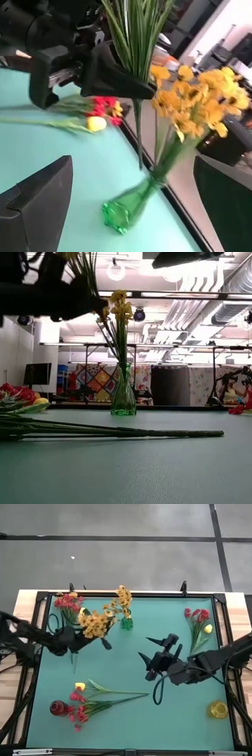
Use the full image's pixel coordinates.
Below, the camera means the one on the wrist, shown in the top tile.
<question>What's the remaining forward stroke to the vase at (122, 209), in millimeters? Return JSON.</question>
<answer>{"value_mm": 203}</answer>
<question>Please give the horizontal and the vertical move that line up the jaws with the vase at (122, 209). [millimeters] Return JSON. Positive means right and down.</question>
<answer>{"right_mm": -2, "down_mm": 202}</answer>
